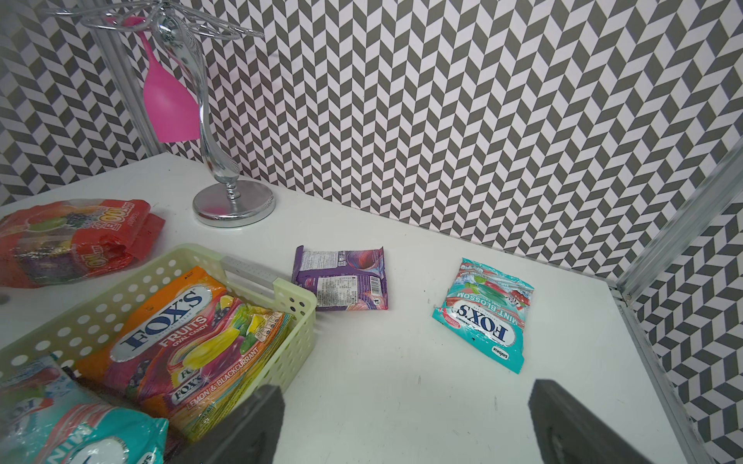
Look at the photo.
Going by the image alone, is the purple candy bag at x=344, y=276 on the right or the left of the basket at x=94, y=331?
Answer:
right
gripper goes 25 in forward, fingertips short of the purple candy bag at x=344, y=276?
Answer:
nope
